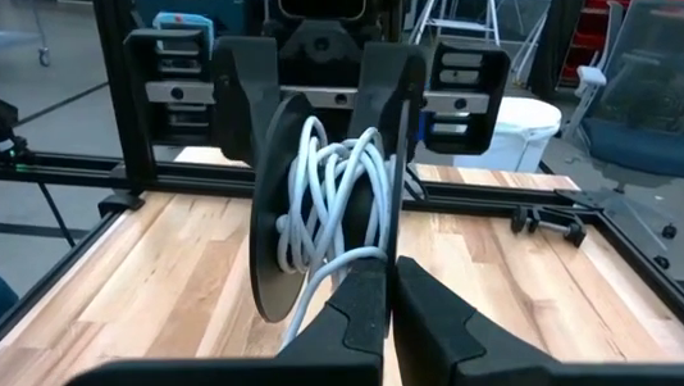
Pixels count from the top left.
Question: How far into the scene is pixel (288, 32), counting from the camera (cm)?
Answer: 20.4 centimeters

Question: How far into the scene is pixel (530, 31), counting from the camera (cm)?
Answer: 477.4 centimeters

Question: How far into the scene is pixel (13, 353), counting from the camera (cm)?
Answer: 38.0 centimeters

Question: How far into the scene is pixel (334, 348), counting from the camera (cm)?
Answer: 6.0 centimeters

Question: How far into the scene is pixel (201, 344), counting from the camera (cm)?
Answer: 40.3 centimeters

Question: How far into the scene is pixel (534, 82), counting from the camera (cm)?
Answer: 411.2 centimeters

